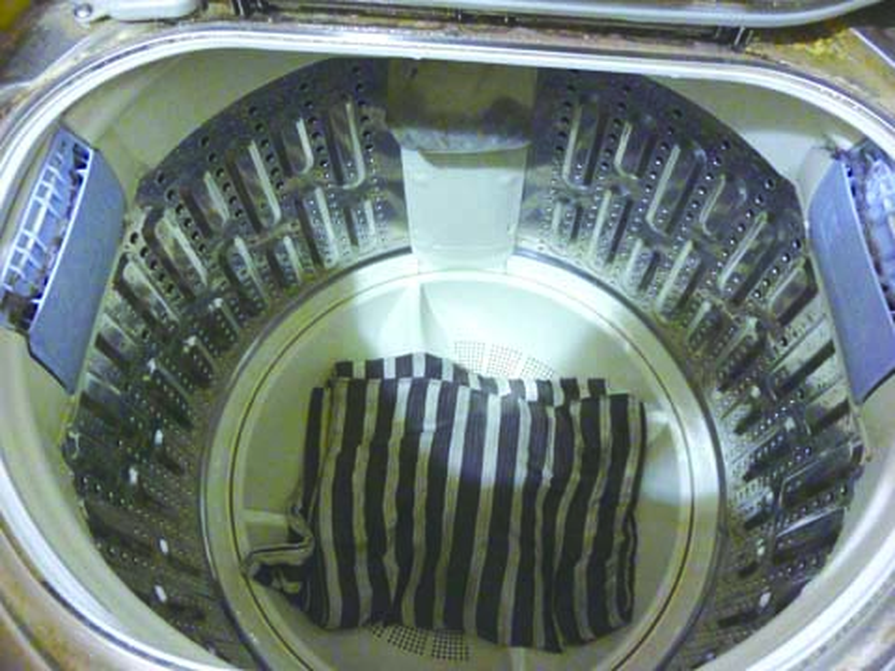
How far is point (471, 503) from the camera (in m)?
0.491
